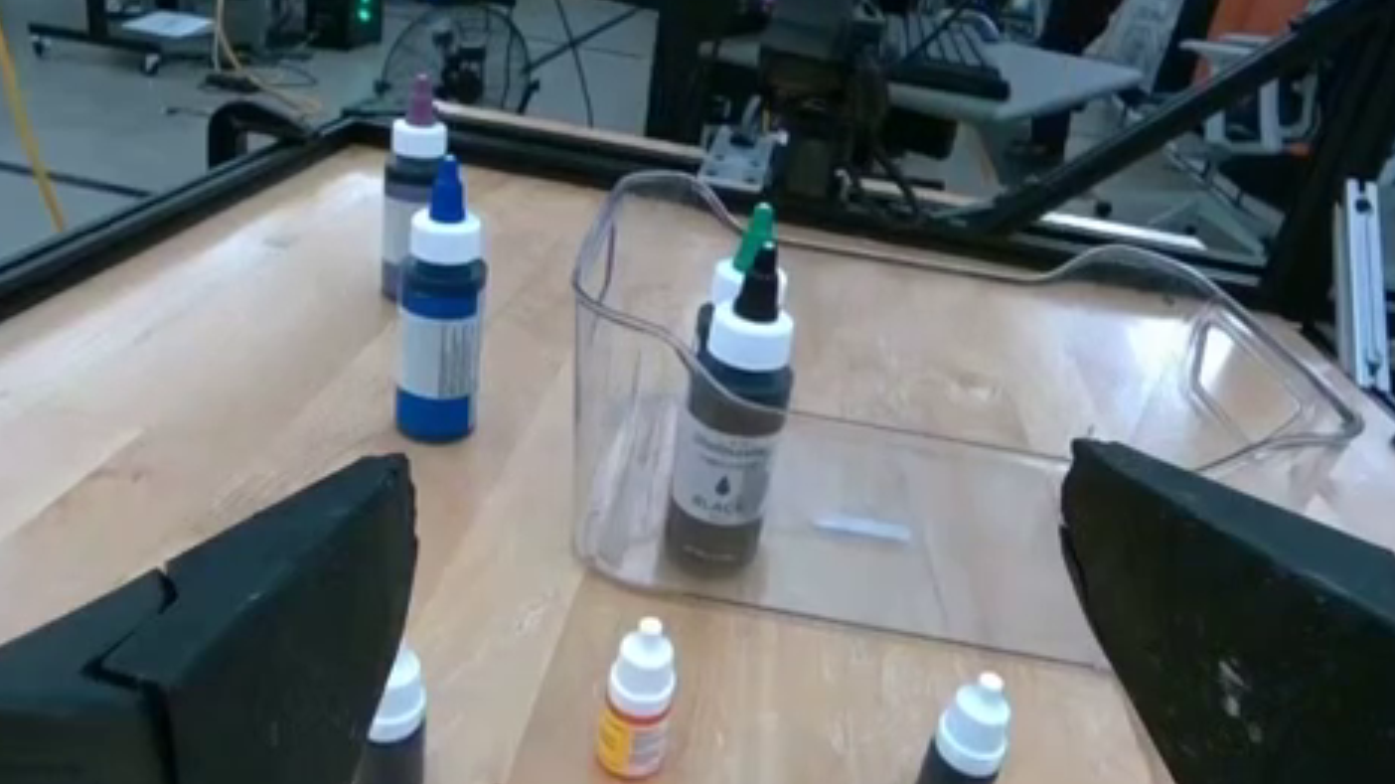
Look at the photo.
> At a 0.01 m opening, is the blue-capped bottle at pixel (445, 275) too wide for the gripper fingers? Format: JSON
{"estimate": true}
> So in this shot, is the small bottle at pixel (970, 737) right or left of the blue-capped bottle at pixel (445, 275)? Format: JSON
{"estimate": "right"}
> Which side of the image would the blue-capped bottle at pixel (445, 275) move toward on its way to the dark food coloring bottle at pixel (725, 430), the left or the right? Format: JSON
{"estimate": "right"}
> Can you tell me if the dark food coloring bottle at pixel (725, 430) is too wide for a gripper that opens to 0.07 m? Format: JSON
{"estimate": false}
